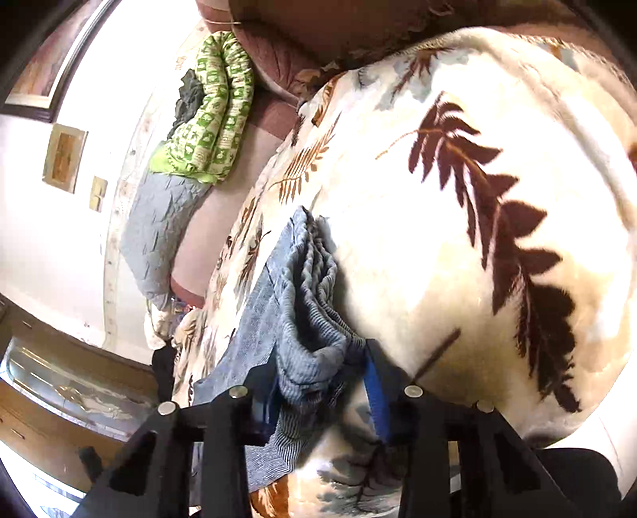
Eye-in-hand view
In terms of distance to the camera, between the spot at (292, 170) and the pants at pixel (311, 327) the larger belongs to the spot at (292, 170).
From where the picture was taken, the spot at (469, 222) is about 9 centimeters away.
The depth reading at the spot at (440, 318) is 10 centimeters.
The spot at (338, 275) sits 16 centimeters from the camera.
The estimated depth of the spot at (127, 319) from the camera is 118 centimeters.
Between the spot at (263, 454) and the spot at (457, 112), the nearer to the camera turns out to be the spot at (457, 112).
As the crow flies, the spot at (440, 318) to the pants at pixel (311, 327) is 6 centimeters.
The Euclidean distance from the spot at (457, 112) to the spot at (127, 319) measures 173 centimeters.
